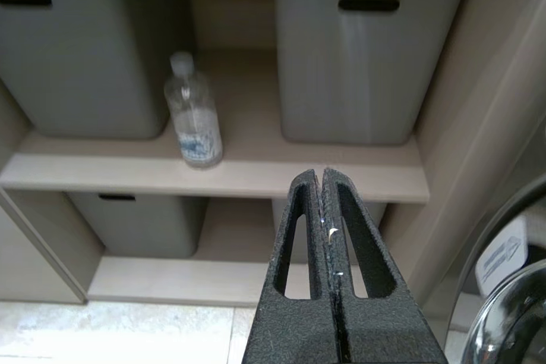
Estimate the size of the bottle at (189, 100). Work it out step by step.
Real size ~ 19.3 cm
Edges: (177, 52), (207, 167)
Size in pixels = sqrt((207 - 177)**2 + (167 - 52)**2) = 119 px
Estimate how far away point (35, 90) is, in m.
0.625
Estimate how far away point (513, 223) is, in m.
0.394
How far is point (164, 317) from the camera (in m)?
0.957
